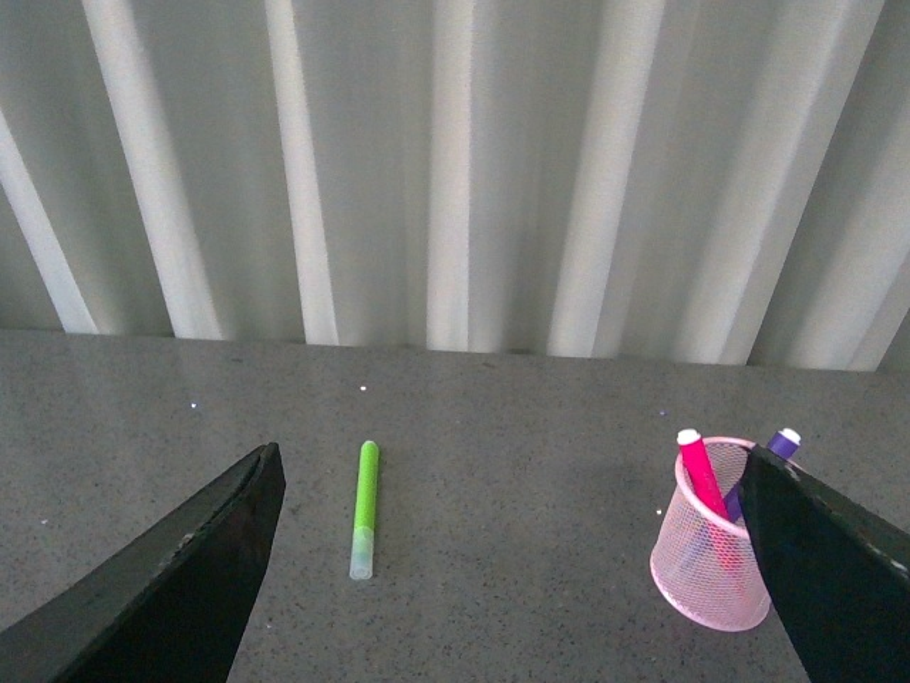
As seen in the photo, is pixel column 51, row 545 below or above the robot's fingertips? Pixel column 51, row 545 appears below the robot's fingertips in the photo.
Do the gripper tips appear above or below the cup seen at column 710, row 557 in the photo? In the photo, the gripper tips are above the cup seen at column 710, row 557.
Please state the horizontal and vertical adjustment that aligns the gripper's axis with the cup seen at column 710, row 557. The sideways and vertical offset from the gripper's axis to the cup seen at column 710, row 557 is 6.0 inches to the right and 8.8 inches down.
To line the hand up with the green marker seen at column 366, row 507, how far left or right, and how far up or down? Move the gripper 3.1 inches to the left and 10.3 inches down.
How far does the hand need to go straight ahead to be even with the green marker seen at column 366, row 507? I'd say 9.8 inches.
